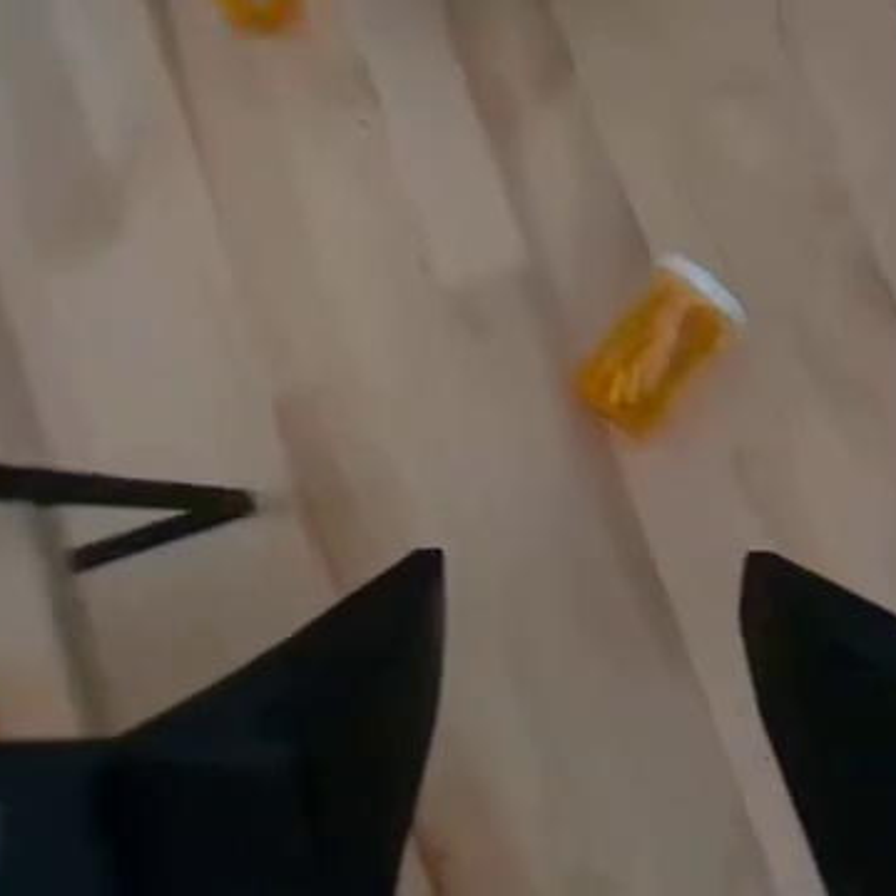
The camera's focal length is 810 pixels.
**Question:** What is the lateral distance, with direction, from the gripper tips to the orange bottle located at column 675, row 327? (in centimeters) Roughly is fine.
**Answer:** I'd say 5 cm to the right.

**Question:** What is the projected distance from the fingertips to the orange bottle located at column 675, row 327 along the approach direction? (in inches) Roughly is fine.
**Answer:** 10 in ahead.

